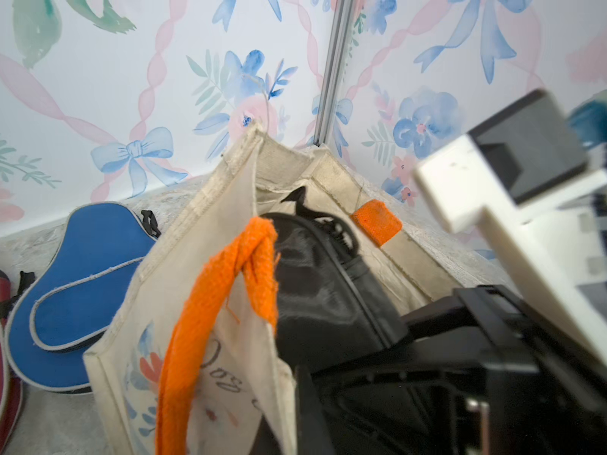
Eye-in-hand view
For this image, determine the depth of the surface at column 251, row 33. The depth is 51.1 centimetres.
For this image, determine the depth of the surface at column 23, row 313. The depth is 27.6 centimetres.
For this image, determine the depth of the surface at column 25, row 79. The depth is 33.6 centimetres.
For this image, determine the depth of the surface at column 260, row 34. The depth is 52.5 centimetres.
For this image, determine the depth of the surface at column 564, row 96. The depth is 42.0 centimetres.
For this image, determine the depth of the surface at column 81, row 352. The depth is 26.4 centimetres.
